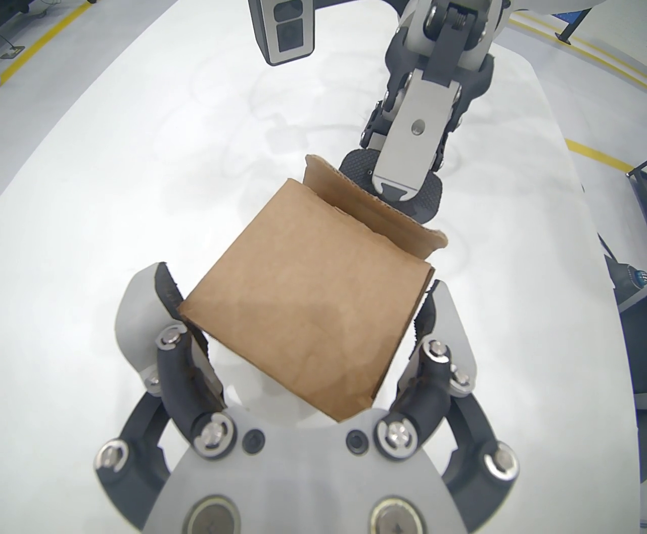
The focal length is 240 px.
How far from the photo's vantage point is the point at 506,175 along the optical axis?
10.57 inches

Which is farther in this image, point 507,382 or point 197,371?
point 507,382

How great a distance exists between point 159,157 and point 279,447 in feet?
0.802

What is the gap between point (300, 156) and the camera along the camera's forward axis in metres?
0.231

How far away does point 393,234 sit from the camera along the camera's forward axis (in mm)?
112

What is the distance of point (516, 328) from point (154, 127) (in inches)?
14.68

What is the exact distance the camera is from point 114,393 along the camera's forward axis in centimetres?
14.0

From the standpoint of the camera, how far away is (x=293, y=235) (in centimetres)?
11.0

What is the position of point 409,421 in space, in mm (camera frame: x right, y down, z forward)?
(26, 39, 61)

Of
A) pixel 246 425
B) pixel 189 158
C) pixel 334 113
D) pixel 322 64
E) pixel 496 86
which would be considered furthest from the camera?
pixel 496 86

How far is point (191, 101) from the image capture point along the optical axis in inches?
9.42

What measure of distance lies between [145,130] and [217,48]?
0.510 ft

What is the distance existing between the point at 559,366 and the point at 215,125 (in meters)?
0.380

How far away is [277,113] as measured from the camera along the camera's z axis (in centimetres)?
24.9

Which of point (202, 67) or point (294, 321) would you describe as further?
point (202, 67)

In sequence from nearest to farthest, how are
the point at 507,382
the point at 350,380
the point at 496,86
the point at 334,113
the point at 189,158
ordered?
the point at 350,380
the point at 507,382
the point at 189,158
the point at 334,113
the point at 496,86

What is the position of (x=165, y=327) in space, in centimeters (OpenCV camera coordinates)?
(-5.1, 2.0, 8.4)

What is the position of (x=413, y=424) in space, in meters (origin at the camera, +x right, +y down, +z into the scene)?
(0.028, 0.041, 0.064)

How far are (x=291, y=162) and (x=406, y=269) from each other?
0.166m

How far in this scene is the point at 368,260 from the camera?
109mm

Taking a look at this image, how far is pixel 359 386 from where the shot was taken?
89 mm

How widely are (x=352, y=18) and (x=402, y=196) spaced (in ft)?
1.416

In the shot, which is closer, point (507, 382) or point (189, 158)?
point (507, 382)
